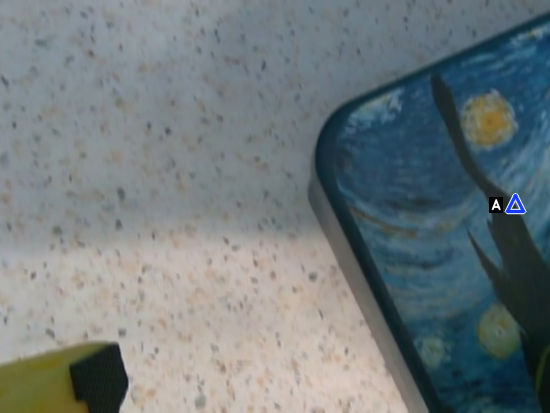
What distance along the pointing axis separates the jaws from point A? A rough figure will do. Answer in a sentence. The approach-axis offset between the TCP and point A is 3 centimetres.
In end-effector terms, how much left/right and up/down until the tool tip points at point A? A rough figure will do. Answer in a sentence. Centering the claw on point A means moving it 5 centimetres right and 3 centimetres up.
